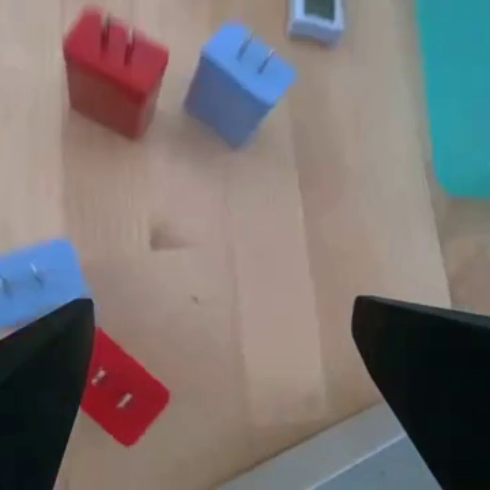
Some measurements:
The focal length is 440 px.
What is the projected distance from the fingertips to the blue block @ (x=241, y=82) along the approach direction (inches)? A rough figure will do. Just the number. 5
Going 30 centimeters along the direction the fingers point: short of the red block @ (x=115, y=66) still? no
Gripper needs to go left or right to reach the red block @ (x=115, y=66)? left
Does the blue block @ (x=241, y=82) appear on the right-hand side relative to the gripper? yes
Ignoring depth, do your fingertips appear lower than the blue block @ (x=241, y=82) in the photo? yes
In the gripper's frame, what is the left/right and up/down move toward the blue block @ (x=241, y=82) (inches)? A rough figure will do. 1 right / 2 up
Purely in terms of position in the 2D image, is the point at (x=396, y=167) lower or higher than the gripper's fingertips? higher
